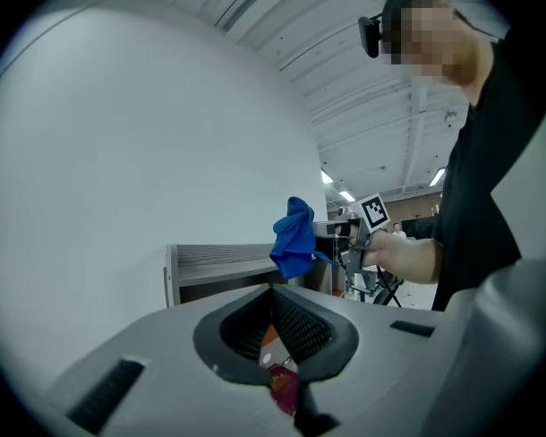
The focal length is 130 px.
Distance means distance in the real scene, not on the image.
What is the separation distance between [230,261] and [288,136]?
781 millimetres

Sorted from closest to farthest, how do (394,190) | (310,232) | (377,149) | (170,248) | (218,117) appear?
1. (170,248)
2. (310,232)
3. (218,117)
4. (377,149)
5. (394,190)

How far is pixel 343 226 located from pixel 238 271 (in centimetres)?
22.8

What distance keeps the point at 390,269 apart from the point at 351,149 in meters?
2.782

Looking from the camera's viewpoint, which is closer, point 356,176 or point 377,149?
point 377,149

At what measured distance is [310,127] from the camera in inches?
43.52

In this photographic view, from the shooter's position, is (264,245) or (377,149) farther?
(377,149)

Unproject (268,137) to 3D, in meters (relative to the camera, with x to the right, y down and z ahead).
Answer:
(-0.019, -0.409, 0.622)

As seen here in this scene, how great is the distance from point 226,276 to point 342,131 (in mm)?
2417

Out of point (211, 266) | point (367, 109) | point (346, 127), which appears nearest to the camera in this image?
point (211, 266)

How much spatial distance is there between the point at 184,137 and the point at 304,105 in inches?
55.34

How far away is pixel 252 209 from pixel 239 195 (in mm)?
70

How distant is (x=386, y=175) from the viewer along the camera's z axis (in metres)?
3.038

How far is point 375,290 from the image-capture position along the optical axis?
248.9cm

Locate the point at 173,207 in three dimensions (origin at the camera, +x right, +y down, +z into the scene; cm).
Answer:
(-25.1, -2.8, 29.4)

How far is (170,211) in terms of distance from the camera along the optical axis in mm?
289

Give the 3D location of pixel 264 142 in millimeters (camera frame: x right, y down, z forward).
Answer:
(-39, -357, 588)

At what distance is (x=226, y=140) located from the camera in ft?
1.425

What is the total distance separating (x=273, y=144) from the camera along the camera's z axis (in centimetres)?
63.7

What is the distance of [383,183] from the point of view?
3439 mm

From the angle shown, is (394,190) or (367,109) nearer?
(367,109)

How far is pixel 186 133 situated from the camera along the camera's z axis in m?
0.331

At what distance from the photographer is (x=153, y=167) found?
0.862ft
